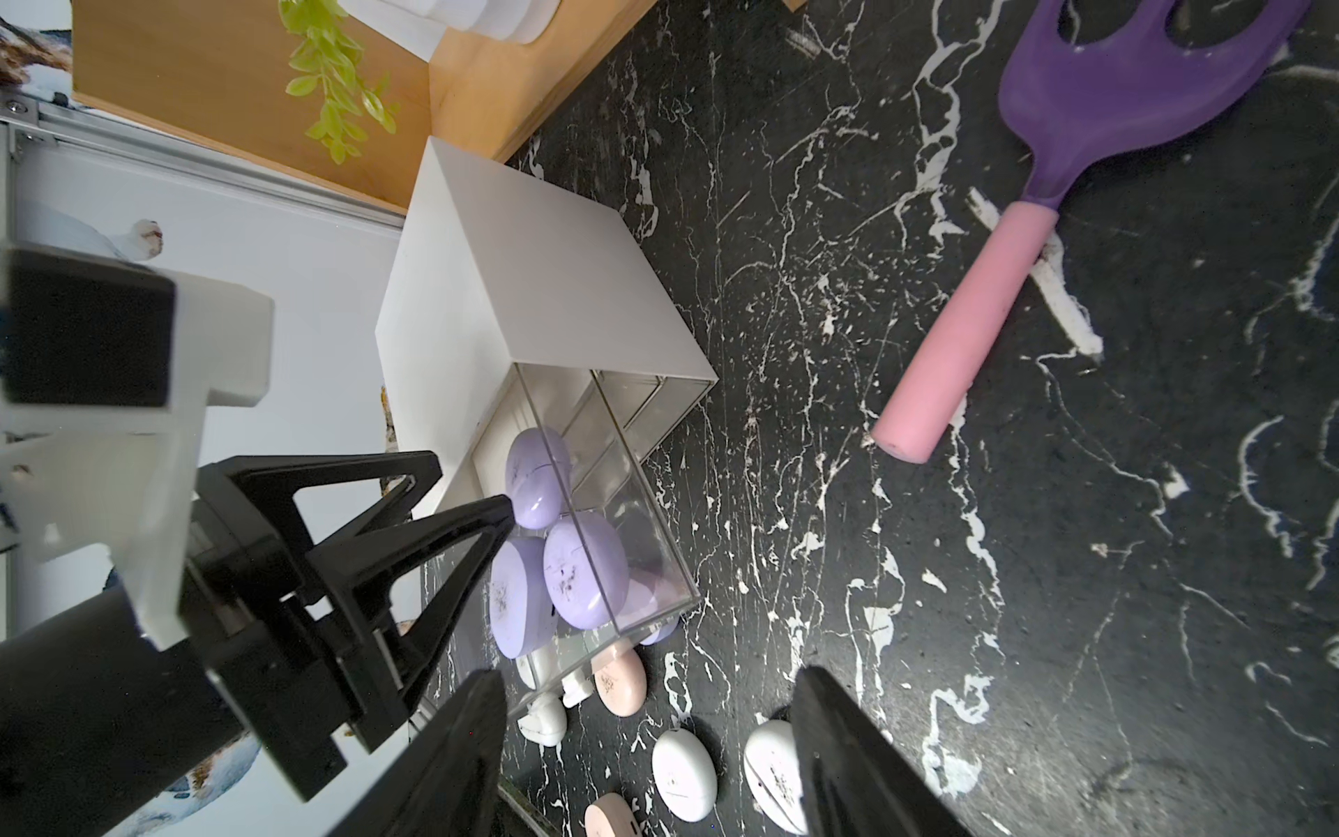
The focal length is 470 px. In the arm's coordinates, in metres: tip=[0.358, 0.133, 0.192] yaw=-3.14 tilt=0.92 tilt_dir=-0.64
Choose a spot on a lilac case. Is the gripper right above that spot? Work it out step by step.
Lilac case: at (569, 577)
Going straight down, the gripper lands at: (928, 554)
Error right in the picture ~ -0.107 m
Error up in the picture ~ -0.009 m
Picture right, in the arm's axes = (cos(yaw), sin(yaw)) = (cos(-3.14), sin(-3.14)) = (-1.000, -0.002)
Picture up, in the arm's axes = (-sin(yaw), cos(yaw)) = (0.002, -1.000)
Move = error right * picture right + error up * picture up = -0.107 * (-1.000, -0.002) + (-0.009) * (0.002, -1.000) = (0.107, 0.009) m
New position = tip + move = (0.358, 0.133) + (0.107, 0.009) = (0.465, 0.142) m
Length of the move = sqrt(0.107**2 + 0.009**2) = 0.107 m
Lined up (within 0.02 m)? 0.107 >= 0.02, so no
